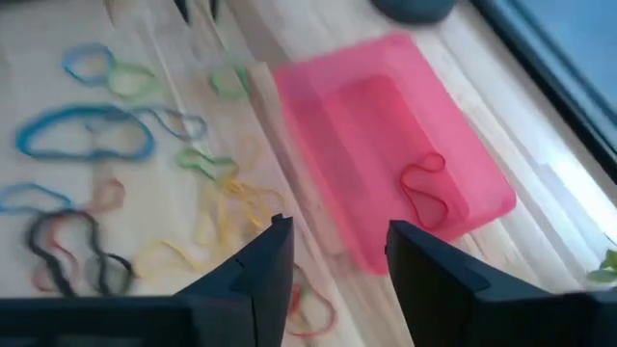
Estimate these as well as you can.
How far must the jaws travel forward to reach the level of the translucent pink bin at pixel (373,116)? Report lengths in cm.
The translucent pink bin at pixel (373,116) is 32.7cm ahead.
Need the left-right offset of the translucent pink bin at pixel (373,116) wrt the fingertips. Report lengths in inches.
It's 2.7in right.
